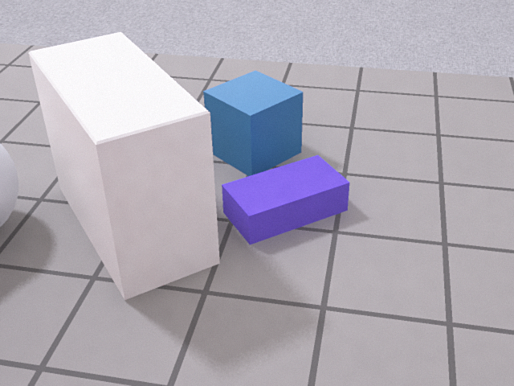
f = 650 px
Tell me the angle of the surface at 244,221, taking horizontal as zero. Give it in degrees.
90 degrees
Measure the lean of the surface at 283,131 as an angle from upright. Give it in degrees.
0 degrees
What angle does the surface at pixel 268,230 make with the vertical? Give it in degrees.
0 degrees
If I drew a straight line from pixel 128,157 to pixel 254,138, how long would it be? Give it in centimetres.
10 centimeters
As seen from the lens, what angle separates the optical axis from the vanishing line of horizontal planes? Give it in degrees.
35 degrees
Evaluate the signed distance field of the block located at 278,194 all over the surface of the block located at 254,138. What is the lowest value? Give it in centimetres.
2 centimeters
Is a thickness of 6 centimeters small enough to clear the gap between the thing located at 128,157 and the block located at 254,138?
No
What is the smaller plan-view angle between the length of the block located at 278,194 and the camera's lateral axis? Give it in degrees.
28 degrees
